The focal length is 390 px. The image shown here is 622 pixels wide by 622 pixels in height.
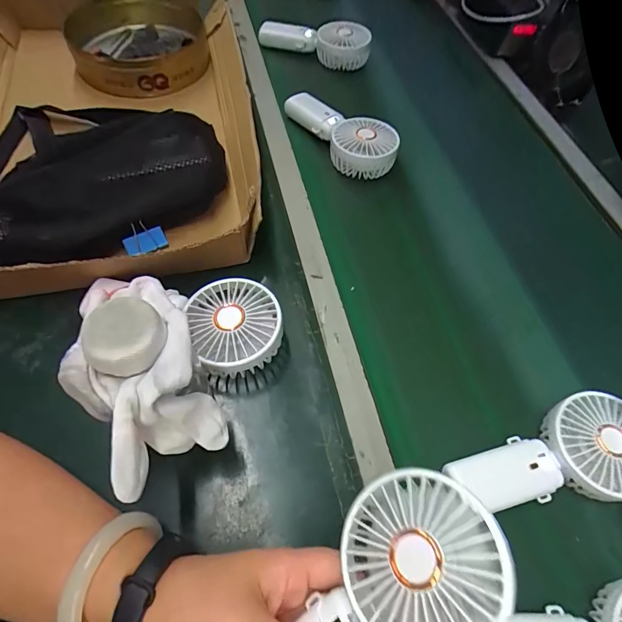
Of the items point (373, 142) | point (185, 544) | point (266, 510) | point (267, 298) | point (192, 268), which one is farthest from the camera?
point (373, 142)

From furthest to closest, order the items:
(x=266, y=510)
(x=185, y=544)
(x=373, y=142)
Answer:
(x=373, y=142), (x=266, y=510), (x=185, y=544)

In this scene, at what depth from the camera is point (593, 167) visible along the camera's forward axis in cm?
58.0

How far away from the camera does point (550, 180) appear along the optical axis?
0.555m

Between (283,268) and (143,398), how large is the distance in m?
0.243

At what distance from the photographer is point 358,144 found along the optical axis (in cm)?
51.2

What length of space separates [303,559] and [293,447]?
4.06 inches

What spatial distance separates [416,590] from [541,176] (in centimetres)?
55.6

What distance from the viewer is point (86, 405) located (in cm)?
22.5

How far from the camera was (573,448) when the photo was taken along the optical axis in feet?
1.092

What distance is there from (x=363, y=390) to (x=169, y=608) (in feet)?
0.731

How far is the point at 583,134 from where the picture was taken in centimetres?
64.9

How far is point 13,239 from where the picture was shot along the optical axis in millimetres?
370

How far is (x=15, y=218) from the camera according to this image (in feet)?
1.214

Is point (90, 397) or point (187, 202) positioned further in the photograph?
point (187, 202)

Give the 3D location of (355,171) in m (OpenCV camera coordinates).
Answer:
(0.059, -0.186, 0.527)

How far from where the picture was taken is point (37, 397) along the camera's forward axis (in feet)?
1.150

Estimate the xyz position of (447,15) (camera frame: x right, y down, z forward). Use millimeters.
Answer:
(282, -613, 818)

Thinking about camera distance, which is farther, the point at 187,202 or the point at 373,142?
the point at 373,142

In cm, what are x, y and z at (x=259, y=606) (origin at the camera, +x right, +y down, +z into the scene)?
(-2.8, 15.9, 21.3)

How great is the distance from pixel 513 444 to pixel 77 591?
1.104 ft

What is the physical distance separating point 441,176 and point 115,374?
0.496 m

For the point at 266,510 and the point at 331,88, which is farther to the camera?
the point at 331,88
